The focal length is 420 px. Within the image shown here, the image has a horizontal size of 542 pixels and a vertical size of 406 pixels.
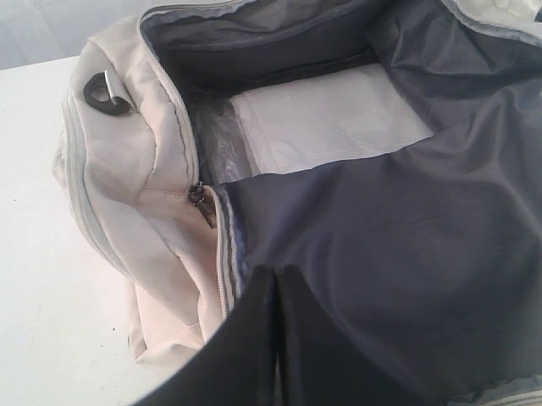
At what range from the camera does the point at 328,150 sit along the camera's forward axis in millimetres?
431

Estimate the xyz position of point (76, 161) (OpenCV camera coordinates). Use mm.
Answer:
(-124, -15, 269)

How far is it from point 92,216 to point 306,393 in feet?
0.763

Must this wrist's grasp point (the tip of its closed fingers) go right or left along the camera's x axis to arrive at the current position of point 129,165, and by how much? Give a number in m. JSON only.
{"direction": "left", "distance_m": 0.095}

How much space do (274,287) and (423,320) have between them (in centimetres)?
23.1

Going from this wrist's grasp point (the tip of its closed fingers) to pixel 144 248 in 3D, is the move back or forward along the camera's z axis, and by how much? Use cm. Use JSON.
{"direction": "forward", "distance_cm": 14.9}

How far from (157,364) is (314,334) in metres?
0.283

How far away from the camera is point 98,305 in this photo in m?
0.385

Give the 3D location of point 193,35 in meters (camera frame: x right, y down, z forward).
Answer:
(-0.076, -0.148, 0.417)

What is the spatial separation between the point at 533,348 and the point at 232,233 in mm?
221

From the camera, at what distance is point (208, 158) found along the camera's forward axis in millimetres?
422

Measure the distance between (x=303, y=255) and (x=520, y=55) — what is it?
0.852 ft

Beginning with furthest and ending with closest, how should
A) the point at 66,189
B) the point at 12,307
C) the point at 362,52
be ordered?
the point at 362,52 > the point at 12,307 > the point at 66,189

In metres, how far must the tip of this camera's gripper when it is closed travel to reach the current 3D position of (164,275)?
0.171

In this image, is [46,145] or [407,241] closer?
[407,241]

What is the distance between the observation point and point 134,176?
0.280 meters

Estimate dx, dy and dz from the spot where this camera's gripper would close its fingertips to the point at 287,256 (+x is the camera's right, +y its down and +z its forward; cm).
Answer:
(1.1, 2.0, 17.7)

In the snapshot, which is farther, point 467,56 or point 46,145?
point 46,145

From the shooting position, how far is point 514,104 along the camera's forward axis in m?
0.319

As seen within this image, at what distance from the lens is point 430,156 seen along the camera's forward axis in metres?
0.370

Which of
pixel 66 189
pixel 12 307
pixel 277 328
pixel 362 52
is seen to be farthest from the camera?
pixel 362 52

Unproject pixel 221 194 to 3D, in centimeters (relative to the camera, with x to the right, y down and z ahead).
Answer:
(-3.5, 0.8, 30.4)

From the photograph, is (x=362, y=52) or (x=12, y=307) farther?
(x=362, y=52)

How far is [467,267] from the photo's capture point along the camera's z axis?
0.308 metres

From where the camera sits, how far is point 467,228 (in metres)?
0.326

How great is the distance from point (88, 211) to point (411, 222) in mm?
239

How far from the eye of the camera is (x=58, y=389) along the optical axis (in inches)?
13.38
